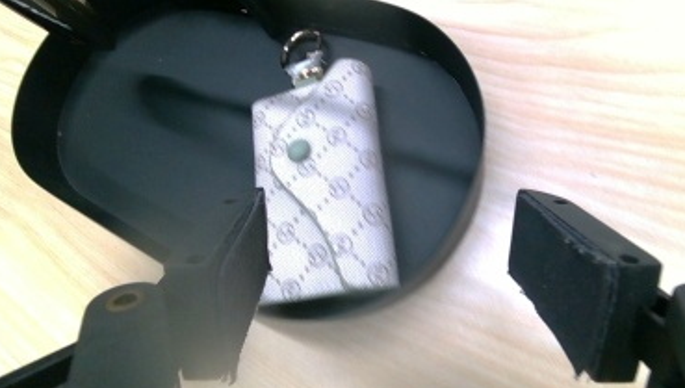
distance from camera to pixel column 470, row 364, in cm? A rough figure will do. The camera is 16 cm from pixel column 470, row 364.
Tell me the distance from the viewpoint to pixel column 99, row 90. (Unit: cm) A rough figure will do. Around 28 cm.
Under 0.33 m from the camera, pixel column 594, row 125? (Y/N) Y
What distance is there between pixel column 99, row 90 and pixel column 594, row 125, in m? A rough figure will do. I'd say 0.30 m.
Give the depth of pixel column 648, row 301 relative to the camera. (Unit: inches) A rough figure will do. That's 3 in.
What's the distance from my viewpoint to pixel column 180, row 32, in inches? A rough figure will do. About 11 in.
